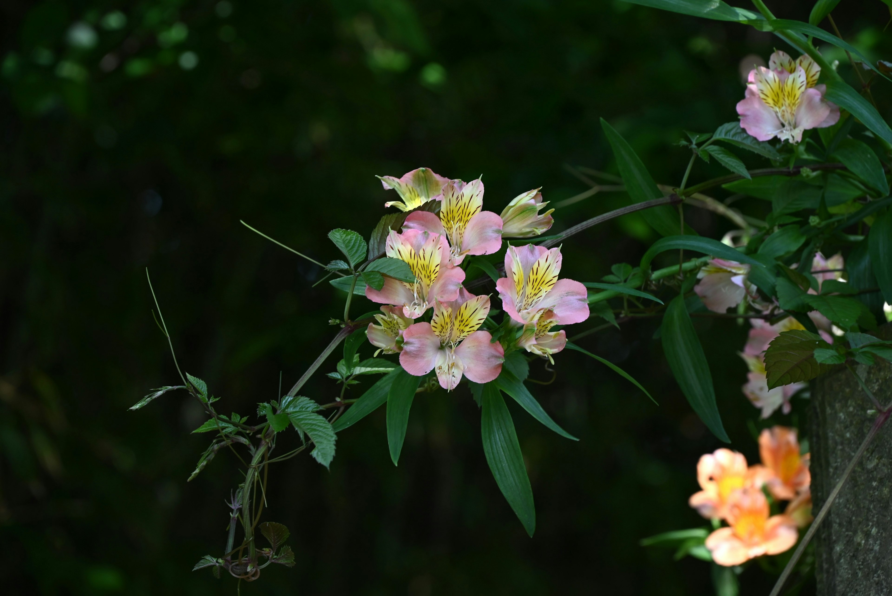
Prompt: Quick one: is the pink petal at [567, 302] under 1.1 centimeters wide? (yes/no)
Response: no

Prompt: Let's figure out how wide the pink alstroemeria flower at [453, 343] is. Use cm.
Response: 4.7 centimeters

Prompt: open gripper how much for the cluster of pink flowers at [448, 277]? Use cm.
Response: 11.2 centimeters

Prompt: If I'm looking through this camera, how far away is the pink petal at [567, 302]? Use cm.
Response: 52.1 centimeters

Prompt: Give the depth of the small green leaflet at [507, 456] relative to the camera. Use cm.
Response: 52.0 centimeters

Prompt: Please tell me how long the small green leaflet at [507, 456] is. Use cm.
Response: 8.2 centimeters

